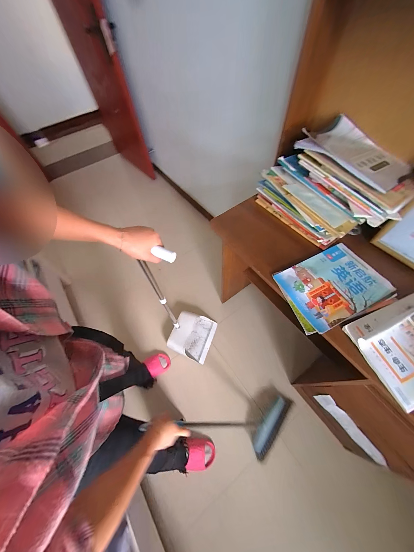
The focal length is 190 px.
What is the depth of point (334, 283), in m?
0.527
